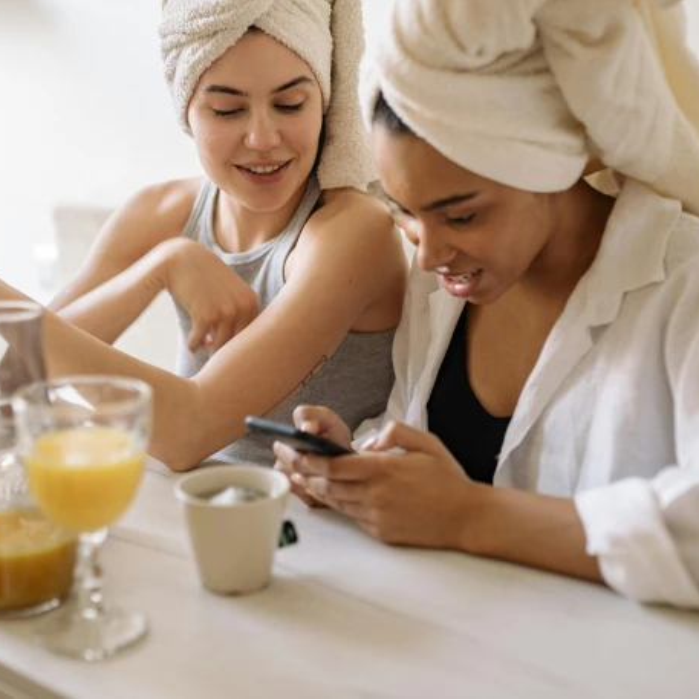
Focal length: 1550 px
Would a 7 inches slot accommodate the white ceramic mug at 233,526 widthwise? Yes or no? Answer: Yes
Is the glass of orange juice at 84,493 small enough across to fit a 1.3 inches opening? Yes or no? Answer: No
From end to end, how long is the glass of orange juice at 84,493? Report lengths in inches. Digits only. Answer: 7.7
